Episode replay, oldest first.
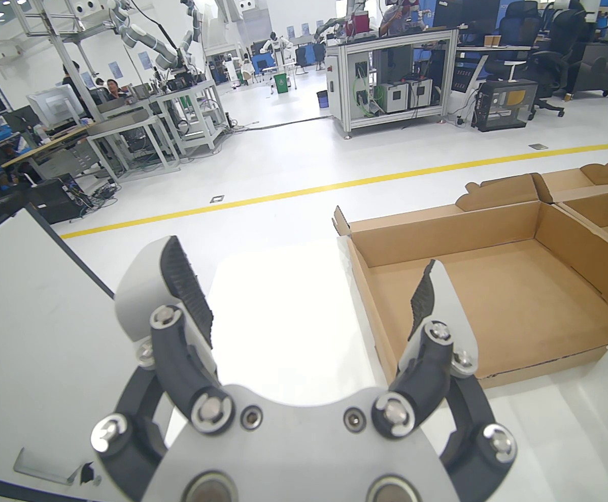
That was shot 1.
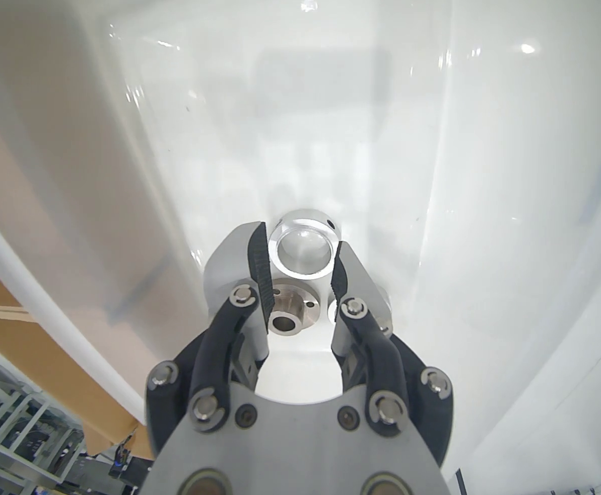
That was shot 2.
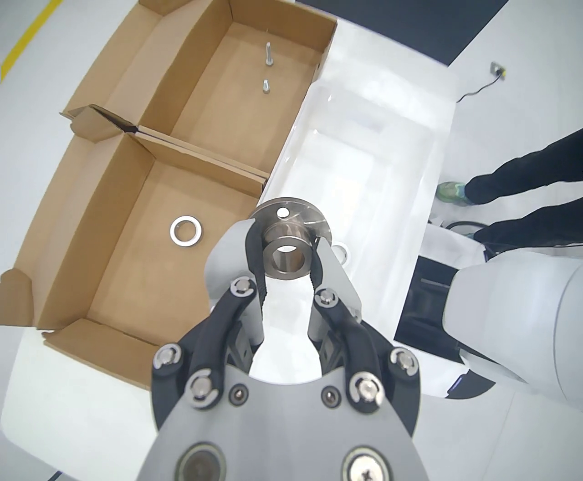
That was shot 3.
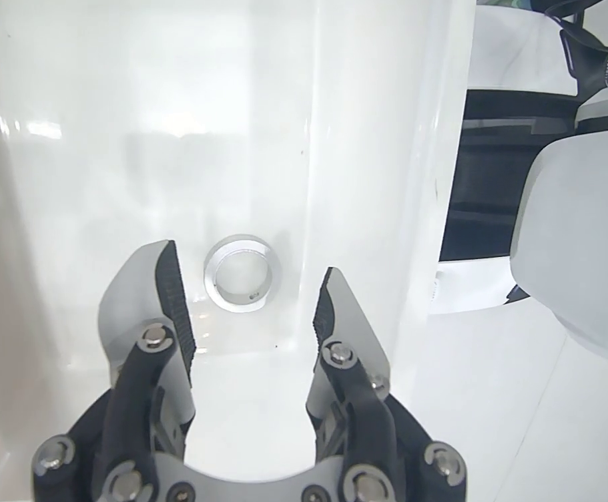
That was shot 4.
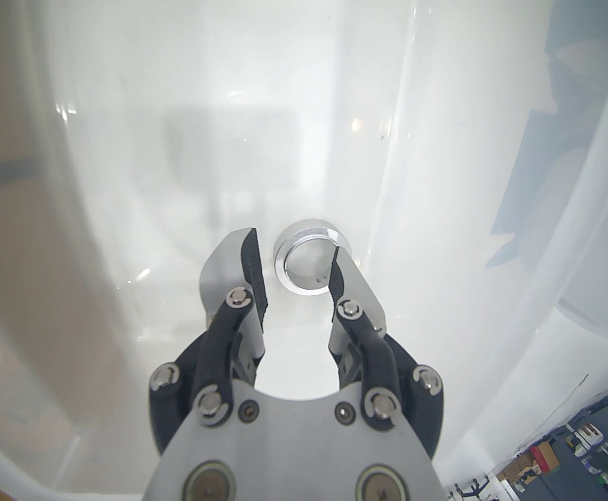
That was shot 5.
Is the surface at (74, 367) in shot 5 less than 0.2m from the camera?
yes
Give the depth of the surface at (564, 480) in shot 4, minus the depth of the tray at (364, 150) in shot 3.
1.54m
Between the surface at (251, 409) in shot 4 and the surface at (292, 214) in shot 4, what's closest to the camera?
the surface at (292, 214) in shot 4
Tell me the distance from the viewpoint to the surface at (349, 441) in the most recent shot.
0.05m
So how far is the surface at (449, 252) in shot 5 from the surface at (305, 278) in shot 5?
0.12m
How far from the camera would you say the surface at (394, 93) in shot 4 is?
0.21m
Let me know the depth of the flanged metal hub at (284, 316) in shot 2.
0.19m
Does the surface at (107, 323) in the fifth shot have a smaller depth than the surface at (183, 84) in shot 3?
yes
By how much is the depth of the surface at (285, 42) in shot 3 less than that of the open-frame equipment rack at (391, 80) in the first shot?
2.38m
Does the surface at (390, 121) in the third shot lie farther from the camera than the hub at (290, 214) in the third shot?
yes
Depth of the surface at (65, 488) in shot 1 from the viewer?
0.33m
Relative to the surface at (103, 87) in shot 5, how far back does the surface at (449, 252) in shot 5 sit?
0.08m
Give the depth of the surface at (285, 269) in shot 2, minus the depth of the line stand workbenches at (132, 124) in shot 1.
-2.76m
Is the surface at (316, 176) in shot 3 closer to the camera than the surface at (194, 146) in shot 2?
no
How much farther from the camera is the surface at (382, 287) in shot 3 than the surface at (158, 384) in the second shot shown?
0.31m
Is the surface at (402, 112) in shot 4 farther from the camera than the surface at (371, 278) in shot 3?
no
